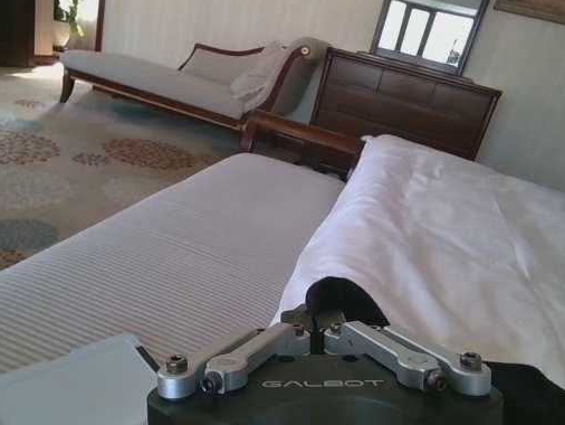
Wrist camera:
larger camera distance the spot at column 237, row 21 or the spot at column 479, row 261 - The spot at column 237, row 21.
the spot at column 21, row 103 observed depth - 3.08m.
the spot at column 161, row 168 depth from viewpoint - 2.58m.
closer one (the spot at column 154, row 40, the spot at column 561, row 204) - The spot at column 561, row 204.
